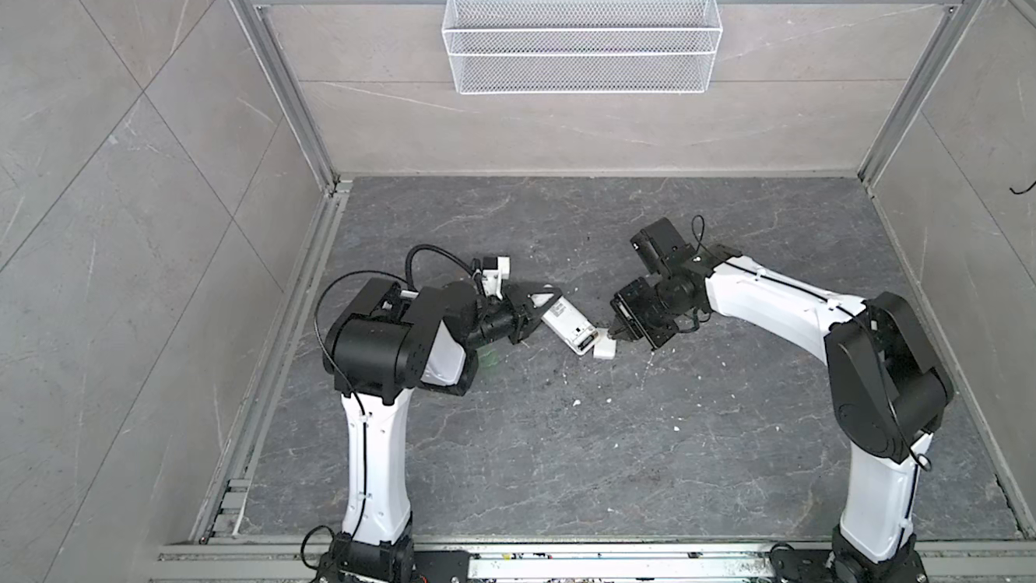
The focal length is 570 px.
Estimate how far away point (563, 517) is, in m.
0.806
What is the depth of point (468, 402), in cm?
91.2
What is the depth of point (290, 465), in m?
0.854
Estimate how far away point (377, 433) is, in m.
0.600
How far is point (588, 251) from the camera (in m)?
1.106
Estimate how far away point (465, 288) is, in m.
0.848
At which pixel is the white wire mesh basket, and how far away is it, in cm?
(488, 50), 95.5 cm
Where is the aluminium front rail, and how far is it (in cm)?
(981, 579), 76.6 cm
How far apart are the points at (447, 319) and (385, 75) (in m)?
0.519
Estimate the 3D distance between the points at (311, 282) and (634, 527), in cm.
72.2
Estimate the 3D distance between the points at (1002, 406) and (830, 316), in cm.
60.9
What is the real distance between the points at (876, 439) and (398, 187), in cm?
99.9
